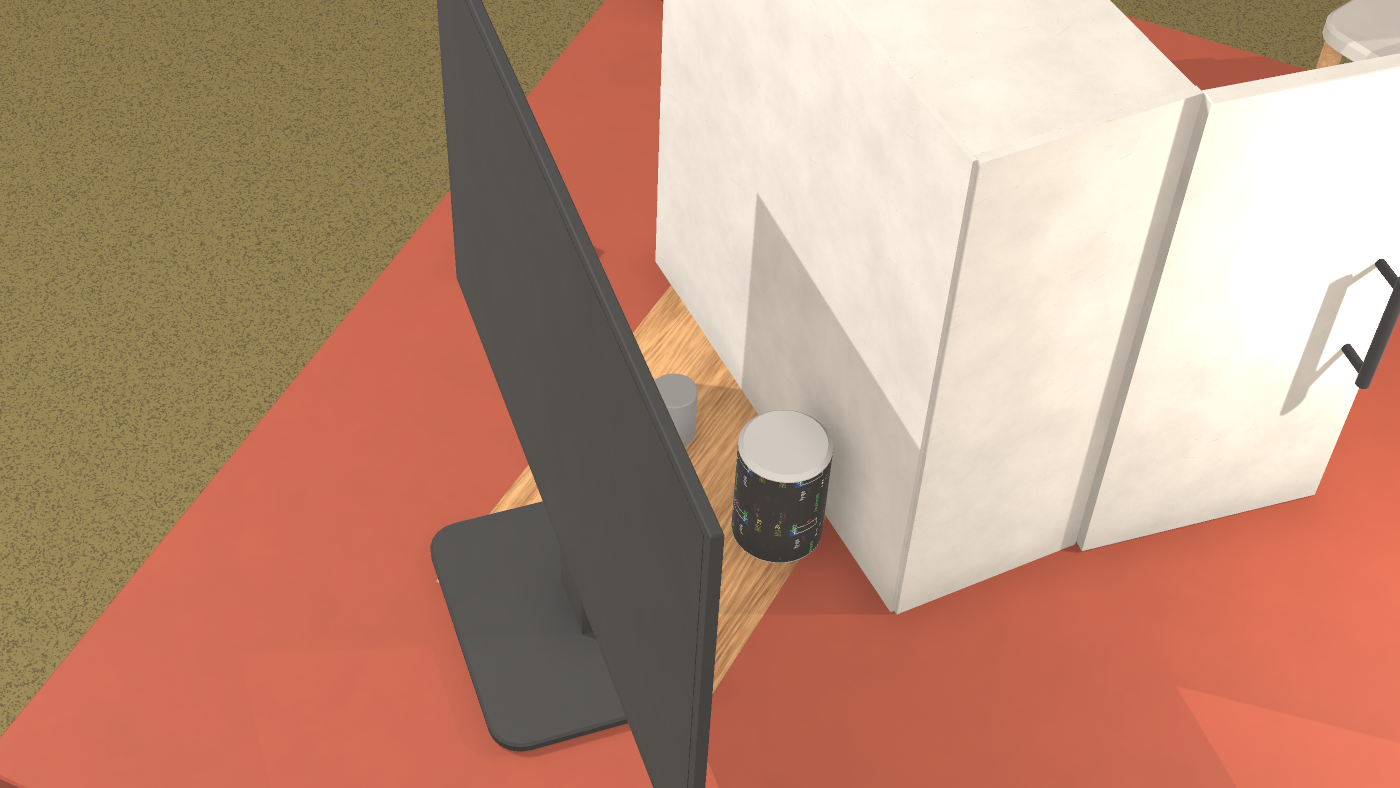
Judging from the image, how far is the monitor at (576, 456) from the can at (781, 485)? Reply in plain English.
Straight-line distance, the monitor at (576, 456) to the can at (781, 485): 0.24 metres.
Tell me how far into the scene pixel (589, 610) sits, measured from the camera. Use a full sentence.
The estimated depth of pixel (589, 610) from the camera is 1.46 metres.
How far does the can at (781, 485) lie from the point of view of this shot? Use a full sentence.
The image puts the can at (781, 485) at a depth of 1.56 metres.
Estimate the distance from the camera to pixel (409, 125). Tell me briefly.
Pixel (409, 125) lies at roughly 3.22 metres from the camera.
